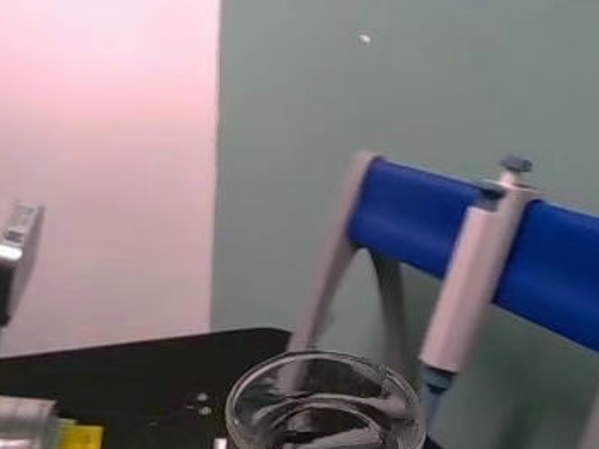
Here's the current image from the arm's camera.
Query: Estimate, in the real 3D scene, the distance from point (196, 211) to point (101, 364). [millimeters]
Result: 418
Query: Am I right that point (230, 279) is closer to the camera than point (89, 371), or not? Reply YES or NO.
Result: NO.
Query: Point (82, 395) is how far from point (89, 371), in millimeters?
Result: 50
Query: Compute the depth of point (196, 211) in camera coordinates. [millimeters]
Result: 1102
Query: Find the distance between point (48, 337) and the camera. [millimeters]
Result: 1059
Query: So how far away from us is point (82, 395) in this picture, in millimeters?
Result: 657
